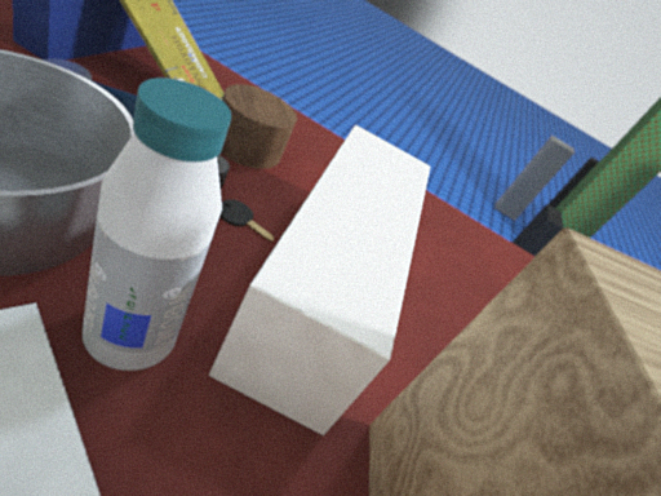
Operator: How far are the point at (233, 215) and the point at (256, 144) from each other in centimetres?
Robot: 7.4 cm.
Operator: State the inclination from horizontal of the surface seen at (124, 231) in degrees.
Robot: 90 deg.
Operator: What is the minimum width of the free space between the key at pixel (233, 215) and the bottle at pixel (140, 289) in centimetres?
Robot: 8.8 cm.
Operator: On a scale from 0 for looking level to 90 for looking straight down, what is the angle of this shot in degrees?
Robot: 37 deg.
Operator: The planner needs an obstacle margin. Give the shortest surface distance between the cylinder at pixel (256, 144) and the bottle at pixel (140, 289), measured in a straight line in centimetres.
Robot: 16.3 cm.
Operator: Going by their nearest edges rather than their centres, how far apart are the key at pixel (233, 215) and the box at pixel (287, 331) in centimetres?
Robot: 1.1 cm.
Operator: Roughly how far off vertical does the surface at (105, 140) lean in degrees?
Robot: 9 deg.
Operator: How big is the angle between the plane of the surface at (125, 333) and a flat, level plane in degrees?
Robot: 90 deg.
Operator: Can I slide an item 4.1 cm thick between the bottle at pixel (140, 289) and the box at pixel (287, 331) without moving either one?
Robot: No.
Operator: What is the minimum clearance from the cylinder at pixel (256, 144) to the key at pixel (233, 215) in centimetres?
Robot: 5.2 cm.
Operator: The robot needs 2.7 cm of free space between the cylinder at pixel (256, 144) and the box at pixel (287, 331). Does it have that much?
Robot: Yes.
